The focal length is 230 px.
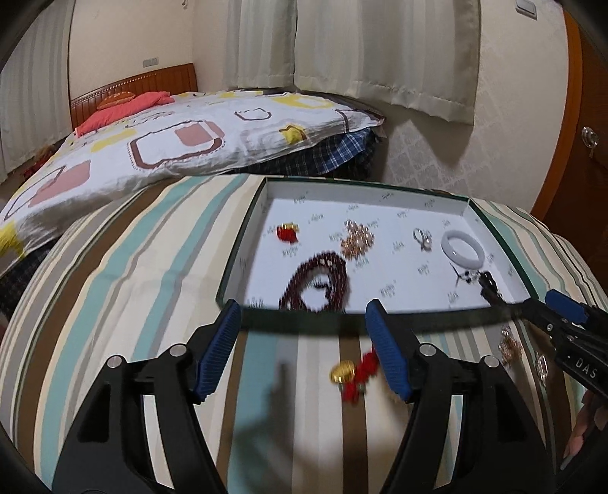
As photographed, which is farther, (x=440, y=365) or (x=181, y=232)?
(x=181, y=232)

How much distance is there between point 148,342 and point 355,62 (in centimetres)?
99.9

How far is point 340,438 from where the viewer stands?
4.54 inches

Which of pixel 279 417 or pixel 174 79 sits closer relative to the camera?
pixel 279 417

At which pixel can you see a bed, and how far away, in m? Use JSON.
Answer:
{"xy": [171, 144], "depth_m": 0.486}

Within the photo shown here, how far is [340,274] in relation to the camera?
0.680ft

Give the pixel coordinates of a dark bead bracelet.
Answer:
[317, 281]

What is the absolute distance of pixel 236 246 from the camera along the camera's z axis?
0.208 meters

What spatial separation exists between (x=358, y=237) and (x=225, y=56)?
1744mm

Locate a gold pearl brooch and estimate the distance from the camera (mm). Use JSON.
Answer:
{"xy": [357, 241], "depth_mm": 260}

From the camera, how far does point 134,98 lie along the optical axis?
1294mm

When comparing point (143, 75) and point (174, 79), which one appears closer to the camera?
point (143, 75)

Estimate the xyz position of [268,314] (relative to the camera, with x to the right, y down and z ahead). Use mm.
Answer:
(-25, 49, 160)

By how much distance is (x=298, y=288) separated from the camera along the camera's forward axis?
0.208m

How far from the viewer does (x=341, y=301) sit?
0.628 ft

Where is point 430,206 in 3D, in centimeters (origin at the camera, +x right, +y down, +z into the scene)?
(19.7, -6.0, 32.5)

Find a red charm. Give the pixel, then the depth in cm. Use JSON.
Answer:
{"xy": [288, 232], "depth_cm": 26.0}

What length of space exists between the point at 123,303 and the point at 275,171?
59.3cm

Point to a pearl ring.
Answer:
[423,238]

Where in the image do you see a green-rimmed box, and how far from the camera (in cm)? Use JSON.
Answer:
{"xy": [236, 266], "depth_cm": 20.1}

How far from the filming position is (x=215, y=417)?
0.397 feet

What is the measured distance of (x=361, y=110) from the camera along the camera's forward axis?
2.783ft

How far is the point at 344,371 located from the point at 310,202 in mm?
234
